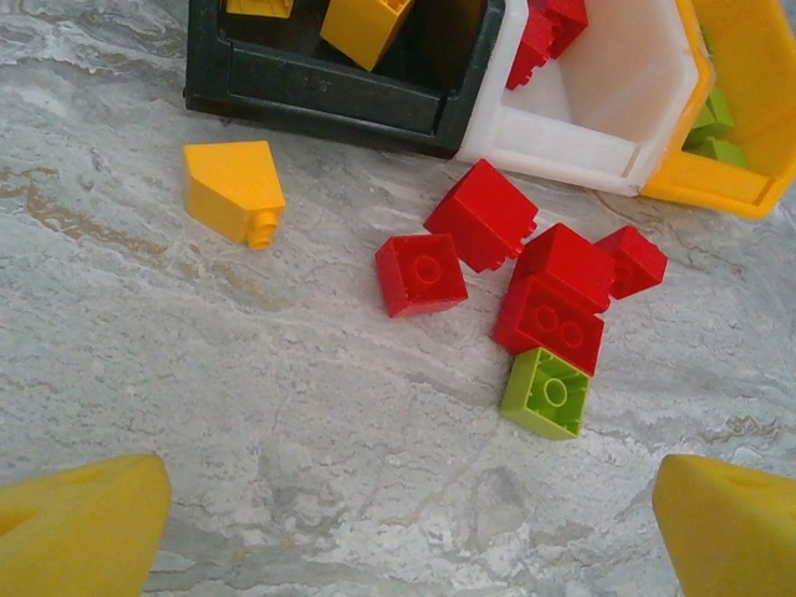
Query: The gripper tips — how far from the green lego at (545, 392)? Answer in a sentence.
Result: The separation between the fingertips and the green lego at (545, 392) measures 14.2 centimeters.
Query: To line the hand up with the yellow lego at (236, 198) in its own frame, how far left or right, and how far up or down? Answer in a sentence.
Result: To line the gripper up with the yellow lego at (236, 198) in its own frame, it should move 6.4 centimeters to the left and 2.8 centimeters up.
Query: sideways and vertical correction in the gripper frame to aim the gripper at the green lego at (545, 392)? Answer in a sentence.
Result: In the tool frame, pointing the fingers straight at the green lego at (545, 392) calls for a shift of 6.1 centimeters to the right and 6.1 centimeters down.
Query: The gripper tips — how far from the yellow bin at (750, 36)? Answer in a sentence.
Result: The separation between the fingertips and the yellow bin at (750, 36) measures 40.5 centimeters.
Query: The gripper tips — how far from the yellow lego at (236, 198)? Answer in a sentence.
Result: The separation between the fingertips and the yellow lego at (236, 198) measures 12.9 centimeters.
